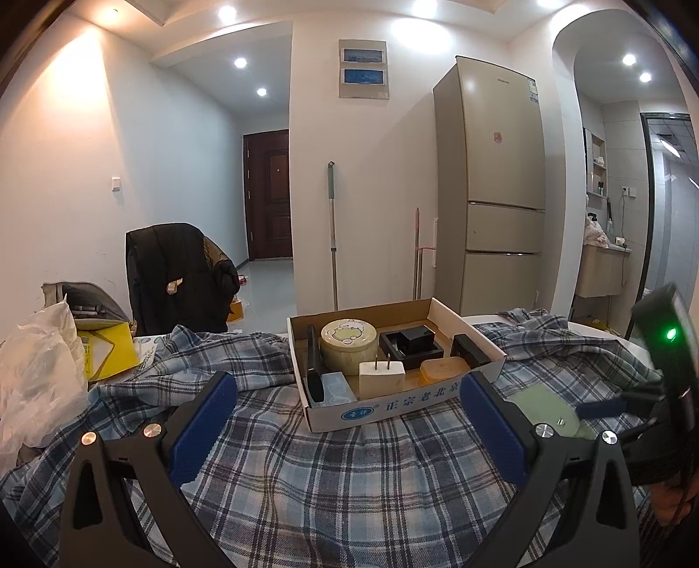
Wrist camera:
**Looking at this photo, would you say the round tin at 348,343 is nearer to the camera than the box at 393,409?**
no

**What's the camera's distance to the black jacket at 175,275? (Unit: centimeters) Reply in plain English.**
Roughly 118.7 cm.

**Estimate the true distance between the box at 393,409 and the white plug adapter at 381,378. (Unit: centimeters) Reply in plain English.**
Straight line: 3.5 cm.

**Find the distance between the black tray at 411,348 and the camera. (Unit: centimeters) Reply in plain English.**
I'd say 33.2 cm.

